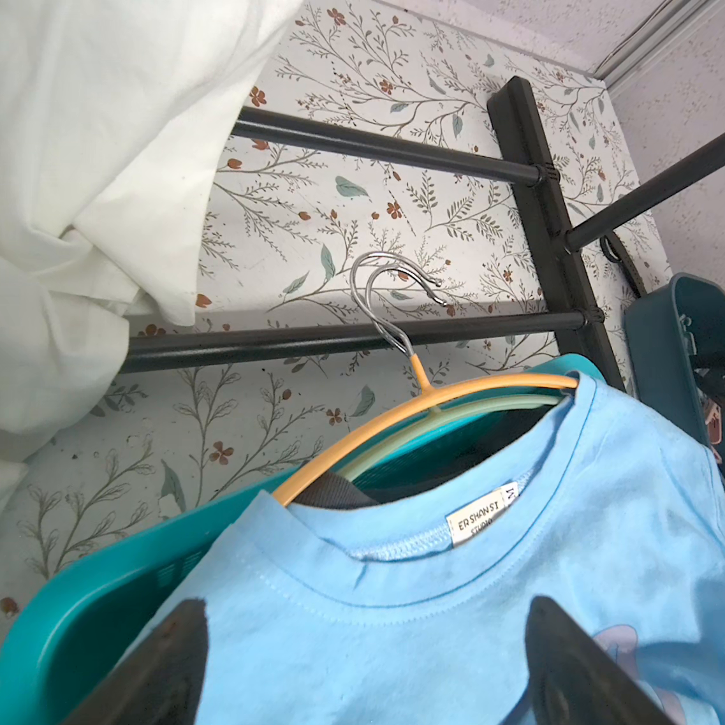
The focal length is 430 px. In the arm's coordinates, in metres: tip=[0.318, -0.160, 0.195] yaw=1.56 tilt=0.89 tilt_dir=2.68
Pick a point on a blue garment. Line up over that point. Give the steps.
Blue garment: at (366, 623)
Going straight down, the gripper lands at: (289, 585)
Error right in the image ≈ 0.033 m
Error up in the image ≈ -0.015 m
Image right, in the arm's axes = (cos(yaw), sin(yaw)) = (cos(1.56), sin(1.56)) = (0.011, 1.000)
Image up, in the arm's axes = (-sin(yaw), cos(yaw)) = (-1.000, 0.011)
Move = error right * image right + error up * image up = 0.033 * (0.011, 1.000) + (-0.015) * (-1.000, 0.011) = (0.015, 0.033) m
Goal = tip + move = (0.318, -0.160) + (0.015, 0.033) = (0.333, -0.127) m
Distance to move = sqrt(0.015^2 + 0.033^2) = 0.036 m
Already lined up (within 0.02 m)? 0.036 >= 0.02, so no
